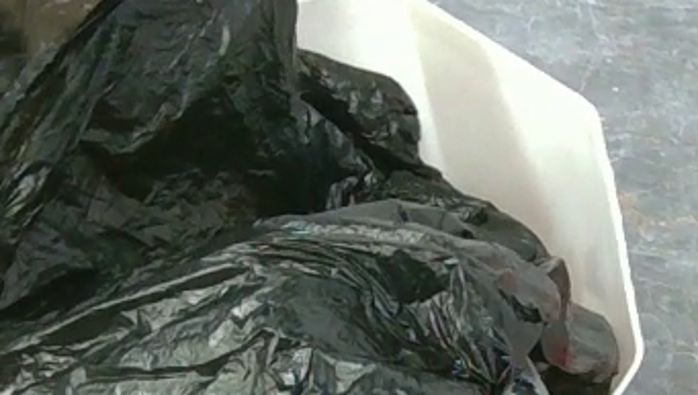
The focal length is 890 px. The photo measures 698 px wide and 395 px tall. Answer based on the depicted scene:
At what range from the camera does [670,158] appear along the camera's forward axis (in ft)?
1.911

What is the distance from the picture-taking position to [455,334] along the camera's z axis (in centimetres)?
12.6

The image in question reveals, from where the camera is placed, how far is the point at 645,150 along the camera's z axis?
0.590 metres

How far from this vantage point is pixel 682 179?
22.58 inches

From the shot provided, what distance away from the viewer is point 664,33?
2.080 ft
